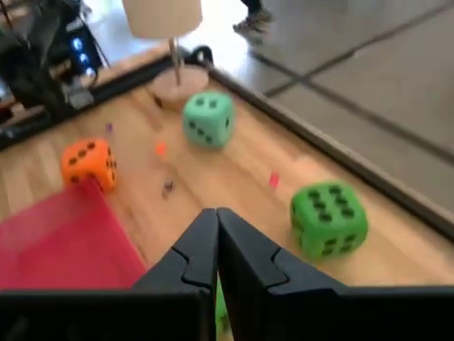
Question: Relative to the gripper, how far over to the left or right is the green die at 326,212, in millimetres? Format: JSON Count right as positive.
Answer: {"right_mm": 160}

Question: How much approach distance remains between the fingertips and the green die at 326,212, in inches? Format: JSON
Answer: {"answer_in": 10.1}

